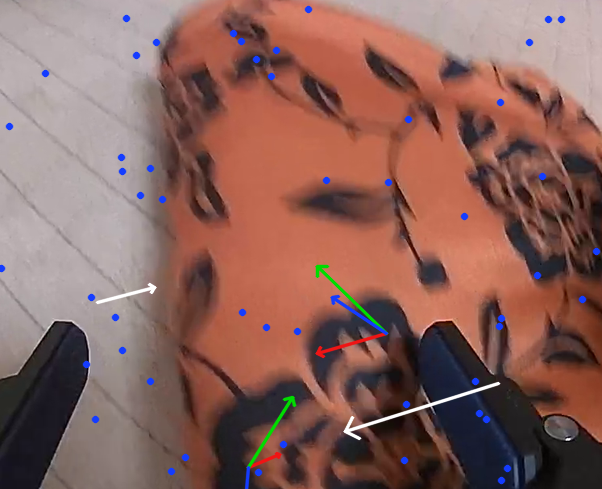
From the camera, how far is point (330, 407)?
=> approx. 115 millimetres
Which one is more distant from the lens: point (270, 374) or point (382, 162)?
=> point (382, 162)
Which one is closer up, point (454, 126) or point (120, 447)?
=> point (120, 447)
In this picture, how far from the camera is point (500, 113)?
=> approx. 191 millimetres
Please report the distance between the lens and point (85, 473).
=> approx. 138 millimetres
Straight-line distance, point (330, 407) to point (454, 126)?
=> approx. 117 millimetres
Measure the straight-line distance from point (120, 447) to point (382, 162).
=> approx. 127 millimetres
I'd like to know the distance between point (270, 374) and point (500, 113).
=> approx. 144 millimetres
